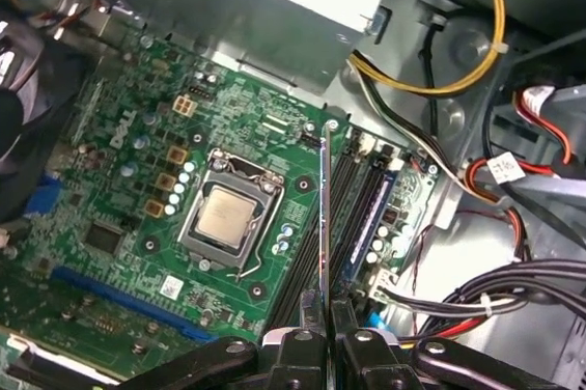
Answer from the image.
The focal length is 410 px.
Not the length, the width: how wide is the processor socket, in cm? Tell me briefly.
4.9 centimeters
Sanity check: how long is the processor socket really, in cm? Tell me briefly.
7.1 centimeters, roughly.
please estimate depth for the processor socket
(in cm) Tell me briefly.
Close to 26.1 centimeters.
